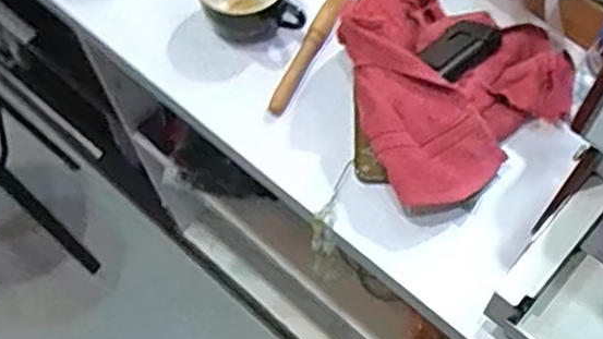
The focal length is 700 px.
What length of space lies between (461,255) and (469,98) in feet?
0.490

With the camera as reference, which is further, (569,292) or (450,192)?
(450,192)

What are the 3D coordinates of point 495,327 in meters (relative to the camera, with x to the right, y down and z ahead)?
(0.169, 0.137, 0.589)

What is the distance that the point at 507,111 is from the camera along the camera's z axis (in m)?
0.672

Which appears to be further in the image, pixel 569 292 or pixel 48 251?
pixel 48 251

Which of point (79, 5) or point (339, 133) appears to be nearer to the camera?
point (339, 133)

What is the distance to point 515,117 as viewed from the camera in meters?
0.672

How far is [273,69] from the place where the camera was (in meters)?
0.746

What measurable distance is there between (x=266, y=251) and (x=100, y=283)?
2.449 feet

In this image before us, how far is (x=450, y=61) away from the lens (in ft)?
2.184

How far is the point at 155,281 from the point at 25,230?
0.316 metres

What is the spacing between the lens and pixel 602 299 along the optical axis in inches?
21.00

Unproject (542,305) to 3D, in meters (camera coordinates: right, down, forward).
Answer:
(0.189, 0.107, 0.530)

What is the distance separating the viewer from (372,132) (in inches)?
24.96

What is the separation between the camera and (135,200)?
1725mm

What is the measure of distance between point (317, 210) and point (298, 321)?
79.3 cm

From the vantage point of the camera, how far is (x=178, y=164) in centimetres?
114.8

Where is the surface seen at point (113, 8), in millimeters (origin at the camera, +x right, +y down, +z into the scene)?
(-219, -189, 854)

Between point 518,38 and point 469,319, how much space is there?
29.4cm

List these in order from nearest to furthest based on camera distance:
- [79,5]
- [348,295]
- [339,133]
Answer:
[339,133] → [79,5] → [348,295]

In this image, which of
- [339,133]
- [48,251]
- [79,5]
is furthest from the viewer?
[48,251]

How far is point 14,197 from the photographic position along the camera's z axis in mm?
1639

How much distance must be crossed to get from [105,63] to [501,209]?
69.6 centimetres
